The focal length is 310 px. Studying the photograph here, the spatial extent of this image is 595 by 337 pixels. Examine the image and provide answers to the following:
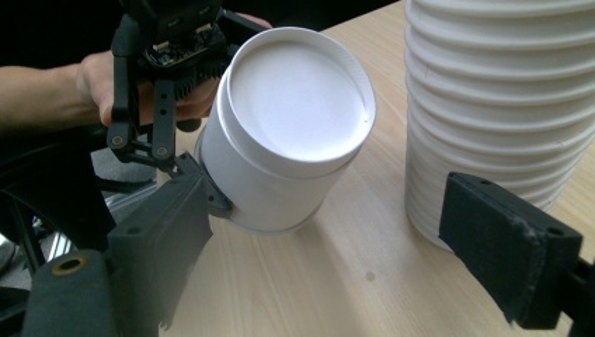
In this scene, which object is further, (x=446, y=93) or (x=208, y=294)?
(x=208, y=294)

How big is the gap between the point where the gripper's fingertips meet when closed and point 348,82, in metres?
0.049

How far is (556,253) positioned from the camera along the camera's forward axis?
61 millimetres

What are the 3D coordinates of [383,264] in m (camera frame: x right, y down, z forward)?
(0.060, 0.067, 0.210)

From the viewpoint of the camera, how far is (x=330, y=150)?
0.387 ft

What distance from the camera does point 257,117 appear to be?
11.6cm

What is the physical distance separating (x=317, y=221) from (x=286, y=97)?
0.480ft

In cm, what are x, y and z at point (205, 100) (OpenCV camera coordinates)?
(-6.4, -4.8, 21.4)

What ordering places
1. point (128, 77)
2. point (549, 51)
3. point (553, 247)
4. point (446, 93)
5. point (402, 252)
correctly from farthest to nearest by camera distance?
point (402, 252) → point (128, 77) → point (446, 93) → point (549, 51) → point (553, 247)

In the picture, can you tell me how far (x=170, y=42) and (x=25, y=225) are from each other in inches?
40.24

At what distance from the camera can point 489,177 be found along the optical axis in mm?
149

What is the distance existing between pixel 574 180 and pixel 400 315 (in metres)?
0.164

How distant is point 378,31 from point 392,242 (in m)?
0.360

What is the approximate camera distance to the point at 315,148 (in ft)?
0.384

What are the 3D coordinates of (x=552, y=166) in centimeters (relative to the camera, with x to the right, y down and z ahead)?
(11.8, -0.1, 14.0)

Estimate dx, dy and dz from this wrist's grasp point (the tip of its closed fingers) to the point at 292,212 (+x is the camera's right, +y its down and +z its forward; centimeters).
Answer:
(-1.1, 1.6, 4.2)

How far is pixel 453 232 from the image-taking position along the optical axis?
9.0 centimetres

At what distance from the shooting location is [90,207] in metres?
0.407

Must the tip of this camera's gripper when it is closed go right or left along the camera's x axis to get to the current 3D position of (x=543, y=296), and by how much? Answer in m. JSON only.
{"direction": "right", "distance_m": 0.043}

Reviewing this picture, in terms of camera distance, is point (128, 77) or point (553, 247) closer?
point (553, 247)

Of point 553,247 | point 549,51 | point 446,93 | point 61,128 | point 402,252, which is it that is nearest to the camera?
point 553,247

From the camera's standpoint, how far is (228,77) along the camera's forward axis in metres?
0.112

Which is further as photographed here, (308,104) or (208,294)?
(208,294)

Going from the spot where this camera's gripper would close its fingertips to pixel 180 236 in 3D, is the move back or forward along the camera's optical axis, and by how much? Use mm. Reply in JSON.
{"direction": "back", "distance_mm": 36}

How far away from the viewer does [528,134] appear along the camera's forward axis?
0.127 m

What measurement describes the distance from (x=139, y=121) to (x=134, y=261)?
12.7 centimetres

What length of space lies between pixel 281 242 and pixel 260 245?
17 millimetres
